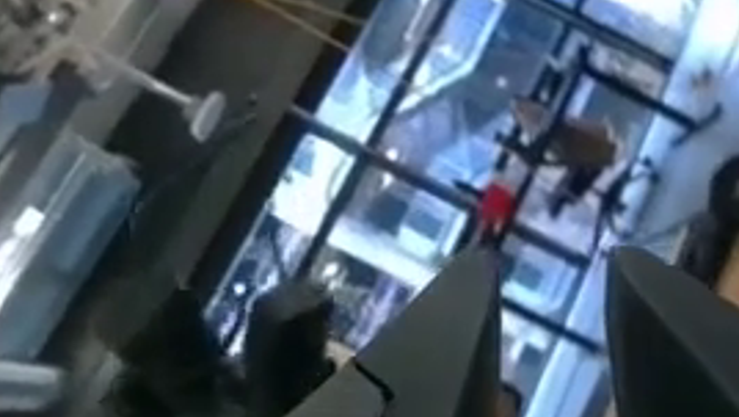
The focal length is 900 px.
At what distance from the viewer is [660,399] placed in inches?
3.27

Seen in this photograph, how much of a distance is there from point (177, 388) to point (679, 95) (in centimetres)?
386.0

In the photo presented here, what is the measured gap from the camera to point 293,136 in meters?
4.318

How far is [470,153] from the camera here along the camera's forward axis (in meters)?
4.185

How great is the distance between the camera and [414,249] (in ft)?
13.739

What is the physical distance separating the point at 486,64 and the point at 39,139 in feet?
6.428

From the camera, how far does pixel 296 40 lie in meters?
4.346

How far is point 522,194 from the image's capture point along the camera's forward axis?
4120 millimetres

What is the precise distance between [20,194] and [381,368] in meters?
4.058

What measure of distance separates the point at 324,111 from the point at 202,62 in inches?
25.35

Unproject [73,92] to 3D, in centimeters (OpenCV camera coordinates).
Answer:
(-123.6, -49.8, 396.1)

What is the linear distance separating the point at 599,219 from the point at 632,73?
70.7 centimetres

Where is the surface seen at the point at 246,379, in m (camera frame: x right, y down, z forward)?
(-0.077, 0.109, 0.606)

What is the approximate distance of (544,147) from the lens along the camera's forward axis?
4.121 metres

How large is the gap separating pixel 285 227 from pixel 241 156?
401 millimetres

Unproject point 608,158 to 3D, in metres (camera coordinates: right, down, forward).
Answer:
(1.112, -0.231, 4.082)

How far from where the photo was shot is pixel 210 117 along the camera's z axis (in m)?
4.378

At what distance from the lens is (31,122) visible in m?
3.813
